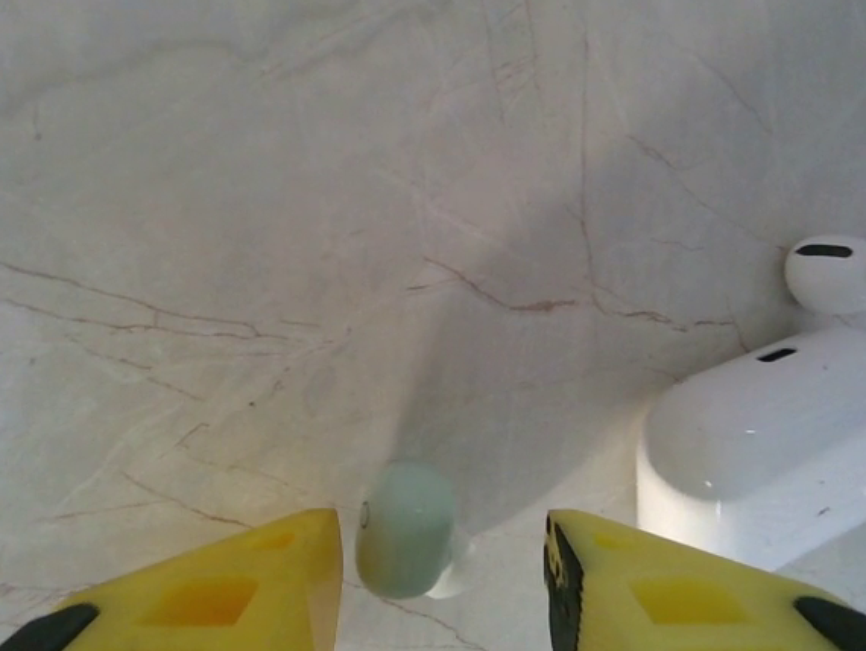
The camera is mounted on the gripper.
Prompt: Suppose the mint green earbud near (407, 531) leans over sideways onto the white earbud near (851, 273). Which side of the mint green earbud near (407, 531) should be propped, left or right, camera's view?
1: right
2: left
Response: 1

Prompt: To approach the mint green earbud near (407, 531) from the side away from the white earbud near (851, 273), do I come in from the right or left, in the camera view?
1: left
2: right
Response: 1

